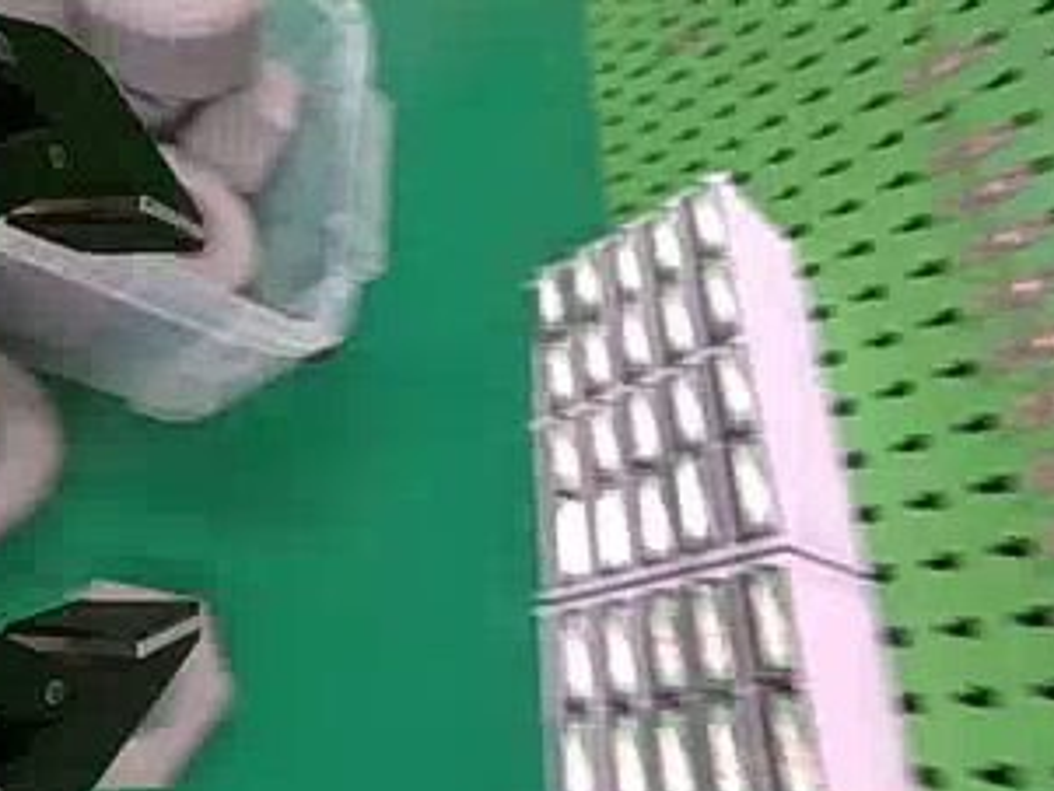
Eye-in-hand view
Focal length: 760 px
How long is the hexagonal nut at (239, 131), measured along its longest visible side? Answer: About 0.080 m, I think.
